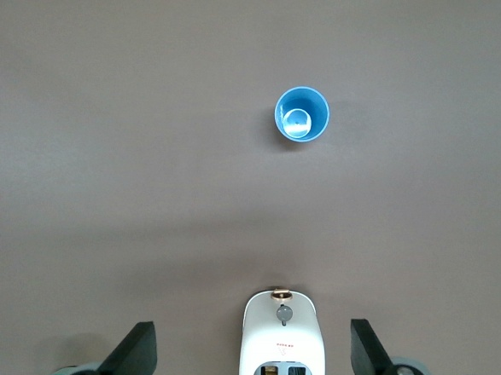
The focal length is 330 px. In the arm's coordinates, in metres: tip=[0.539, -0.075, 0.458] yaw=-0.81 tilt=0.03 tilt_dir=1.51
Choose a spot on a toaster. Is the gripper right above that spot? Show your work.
Toaster: at (282, 359)
Where the gripper would land: (271, 213)
Gap right in the image ≈ 0.015 m
Gap up in the image ≈ -0.201 m
Image right, in the arm's axes = (cos(yaw), sin(yaw)) = (cos(-0.81), sin(-0.81)) = (0.689, -0.724)
Image up, in the arm's axes = (-sin(yaw), cos(yaw)) = (0.724, 0.689)
Move = gap right × image right + gap up × image up = 0.015 × (0.689, -0.724) + (-0.201) × (0.724, 0.689) = (-0.135, -0.149) m
Goal = tip + move = (0.539, -0.075) + (-0.135, -0.149) = (0.404, -0.224) m
Distance to move = √((-0.135)² + (-0.149)²) = 0.201 m
Lined up (within 0.02 m)? 0.201 ≥ 0.02, so no
